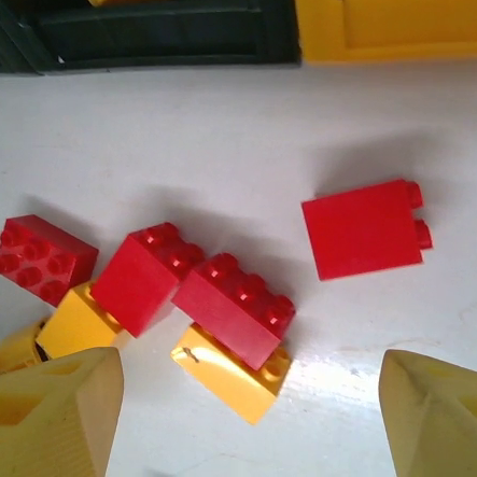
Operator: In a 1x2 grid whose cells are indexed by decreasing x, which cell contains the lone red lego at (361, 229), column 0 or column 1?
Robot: Column 0.
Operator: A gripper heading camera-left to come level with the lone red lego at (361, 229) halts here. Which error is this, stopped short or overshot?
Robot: Overshot.
